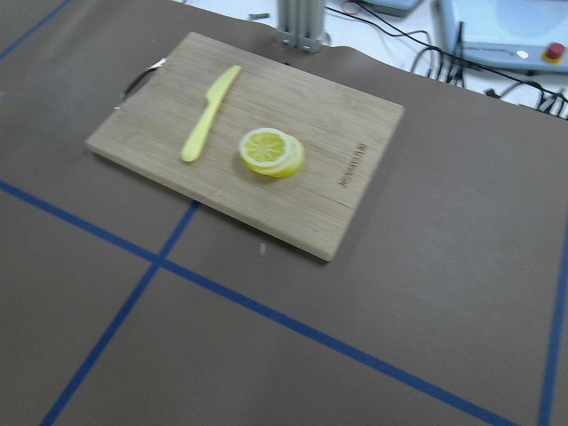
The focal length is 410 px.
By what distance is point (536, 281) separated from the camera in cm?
42.6

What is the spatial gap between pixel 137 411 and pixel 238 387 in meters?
0.091

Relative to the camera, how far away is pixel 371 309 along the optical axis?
1.347ft

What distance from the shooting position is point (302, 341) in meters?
0.394

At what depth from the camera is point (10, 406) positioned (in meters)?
0.365

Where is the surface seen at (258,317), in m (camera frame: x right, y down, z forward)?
(-0.026, 0.105, 0.406)

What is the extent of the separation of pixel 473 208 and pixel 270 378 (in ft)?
0.963

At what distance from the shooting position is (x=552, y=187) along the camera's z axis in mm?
485

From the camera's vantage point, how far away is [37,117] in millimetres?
541

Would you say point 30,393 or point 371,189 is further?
point 371,189

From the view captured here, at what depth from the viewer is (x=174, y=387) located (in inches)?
14.69

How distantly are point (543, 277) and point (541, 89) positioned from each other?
0.340 m

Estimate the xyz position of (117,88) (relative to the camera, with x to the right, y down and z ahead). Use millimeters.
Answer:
(-232, -171, 569)

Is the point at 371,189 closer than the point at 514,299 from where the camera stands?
No

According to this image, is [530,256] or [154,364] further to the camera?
[530,256]

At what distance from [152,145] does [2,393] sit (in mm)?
292

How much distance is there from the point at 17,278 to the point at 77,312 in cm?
8.1

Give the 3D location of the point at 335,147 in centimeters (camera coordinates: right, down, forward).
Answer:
(6.1, -7.7, 49.5)

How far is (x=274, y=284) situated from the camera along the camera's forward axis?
423mm

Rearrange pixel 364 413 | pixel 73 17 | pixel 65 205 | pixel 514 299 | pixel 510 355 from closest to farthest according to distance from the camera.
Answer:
pixel 364 413 < pixel 510 355 < pixel 514 299 < pixel 65 205 < pixel 73 17

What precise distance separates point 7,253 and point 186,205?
0.642 feet

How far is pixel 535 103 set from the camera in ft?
2.105

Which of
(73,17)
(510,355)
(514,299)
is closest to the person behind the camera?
(510,355)
